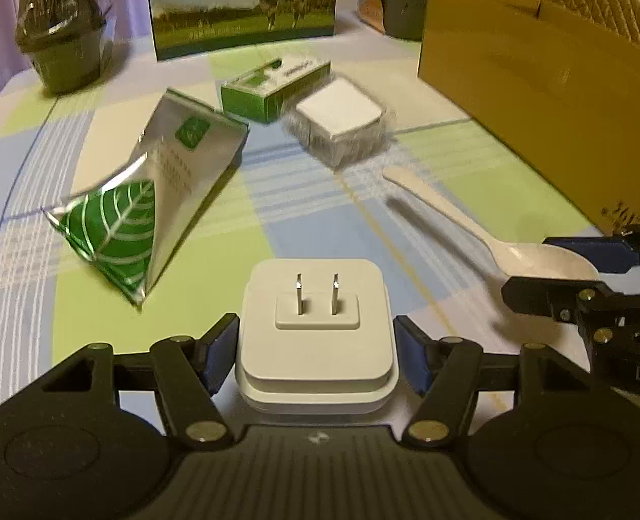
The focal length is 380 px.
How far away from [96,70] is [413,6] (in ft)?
1.54

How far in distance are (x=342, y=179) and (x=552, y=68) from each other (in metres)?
0.20

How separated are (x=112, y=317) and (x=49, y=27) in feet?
1.24

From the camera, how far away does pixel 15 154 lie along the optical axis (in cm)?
29.8

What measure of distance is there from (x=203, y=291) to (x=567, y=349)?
0.706 feet

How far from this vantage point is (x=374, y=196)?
0.891ft

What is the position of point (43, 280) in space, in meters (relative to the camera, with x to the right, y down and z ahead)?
(-0.184, 0.017, 0.205)

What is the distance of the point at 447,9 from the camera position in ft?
1.06

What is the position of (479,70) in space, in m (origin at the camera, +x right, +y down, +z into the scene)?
(0.160, -0.186, 0.321)

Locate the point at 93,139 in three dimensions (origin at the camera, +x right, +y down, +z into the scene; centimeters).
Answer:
(-22.4, -11.4, 31.4)

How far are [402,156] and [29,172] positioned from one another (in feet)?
1.15

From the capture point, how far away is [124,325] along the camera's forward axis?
0.19m

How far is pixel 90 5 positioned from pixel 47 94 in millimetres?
143

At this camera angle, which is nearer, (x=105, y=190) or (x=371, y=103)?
(x=105, y=190)

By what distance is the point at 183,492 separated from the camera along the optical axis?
0.05 metres

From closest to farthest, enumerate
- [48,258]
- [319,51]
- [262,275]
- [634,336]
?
[634,336]
[262,275]
[48,258]
[319,51]

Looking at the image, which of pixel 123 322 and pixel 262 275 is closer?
pixel 262 275

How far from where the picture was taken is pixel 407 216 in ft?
0.84

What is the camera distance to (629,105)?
0.18m

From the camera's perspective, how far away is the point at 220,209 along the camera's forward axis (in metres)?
0.26

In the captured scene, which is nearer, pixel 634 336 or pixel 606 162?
pixel 634 336

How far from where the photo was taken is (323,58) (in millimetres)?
447

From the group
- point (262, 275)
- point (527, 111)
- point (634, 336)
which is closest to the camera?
point (634, 336)
